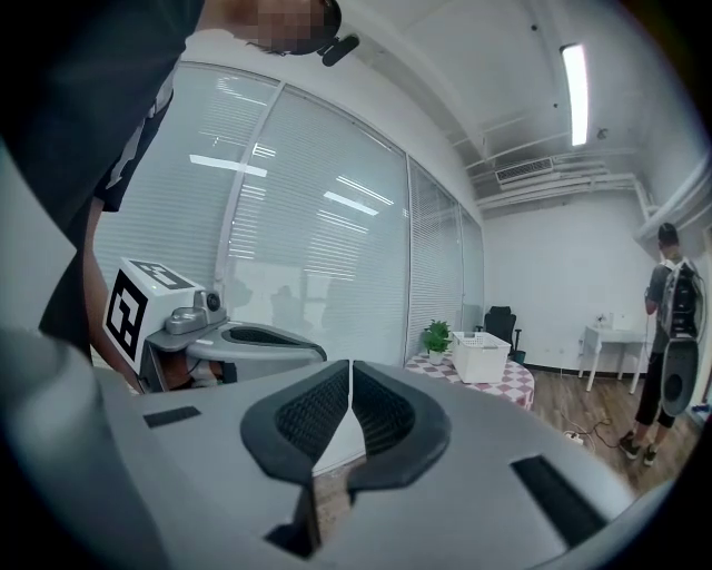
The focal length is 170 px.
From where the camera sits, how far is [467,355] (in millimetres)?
727

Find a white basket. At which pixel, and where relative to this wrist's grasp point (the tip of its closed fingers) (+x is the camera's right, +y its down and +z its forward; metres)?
(481, 357), offset (0.653, 0.341, 0.587)

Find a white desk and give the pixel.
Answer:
(606, 333)

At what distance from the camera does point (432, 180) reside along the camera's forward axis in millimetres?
1504

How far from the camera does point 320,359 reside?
0.406ft

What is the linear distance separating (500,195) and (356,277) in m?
2.884

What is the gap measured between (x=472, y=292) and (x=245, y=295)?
2.509 meters

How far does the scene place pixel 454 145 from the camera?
5.771 ft

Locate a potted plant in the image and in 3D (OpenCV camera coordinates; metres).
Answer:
[435, 335], at (0.554, 0.376, 1.053)

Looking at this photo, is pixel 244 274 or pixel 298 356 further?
pixel 244 274

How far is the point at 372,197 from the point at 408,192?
1.445 ft

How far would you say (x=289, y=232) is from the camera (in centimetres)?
70.6

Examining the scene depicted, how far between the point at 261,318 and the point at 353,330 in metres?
0.467

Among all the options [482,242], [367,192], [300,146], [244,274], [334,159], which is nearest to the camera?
[244,274]

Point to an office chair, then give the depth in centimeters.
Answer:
[502,326], 214.1 centimeters

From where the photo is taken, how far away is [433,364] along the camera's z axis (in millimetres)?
1002

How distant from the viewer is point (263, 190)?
24.91 inches

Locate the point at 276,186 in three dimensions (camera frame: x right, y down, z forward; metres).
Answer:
(-0.352, -0.426, 0.666)

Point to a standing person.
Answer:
[661, 335]

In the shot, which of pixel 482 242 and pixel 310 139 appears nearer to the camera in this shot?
pixel 310 139

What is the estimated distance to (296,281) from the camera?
72.1cm

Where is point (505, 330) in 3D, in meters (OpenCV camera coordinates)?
(2.406, 0.789, 2.087)
